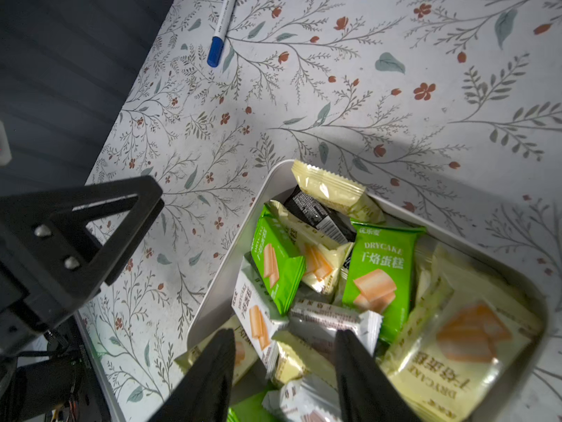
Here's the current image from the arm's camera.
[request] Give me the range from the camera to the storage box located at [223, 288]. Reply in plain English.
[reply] 8.8 in or so.
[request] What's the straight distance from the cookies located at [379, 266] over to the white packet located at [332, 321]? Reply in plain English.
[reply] I get 2.0 in.
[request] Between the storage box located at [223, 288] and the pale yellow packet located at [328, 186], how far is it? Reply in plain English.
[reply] It comes to 5.4 in.
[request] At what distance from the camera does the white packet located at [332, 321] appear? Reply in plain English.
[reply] 6.7 in or so.
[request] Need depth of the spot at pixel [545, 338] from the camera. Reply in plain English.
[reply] 4.3 in, roughly.
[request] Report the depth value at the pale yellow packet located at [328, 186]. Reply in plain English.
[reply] Its depth is about 6.0 in.
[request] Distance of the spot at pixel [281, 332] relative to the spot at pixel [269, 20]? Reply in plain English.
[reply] Roughly 14.4 in in a straight line.
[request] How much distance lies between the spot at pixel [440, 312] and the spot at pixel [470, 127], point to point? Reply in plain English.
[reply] About 5.9 in, straight-line.
